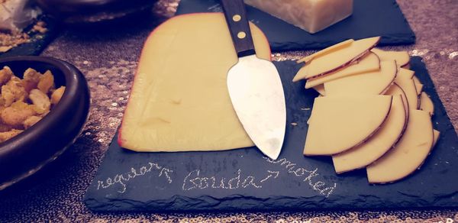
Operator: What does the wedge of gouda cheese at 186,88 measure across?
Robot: ~135 mm.
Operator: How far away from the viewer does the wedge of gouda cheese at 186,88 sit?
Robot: ~535 mm.
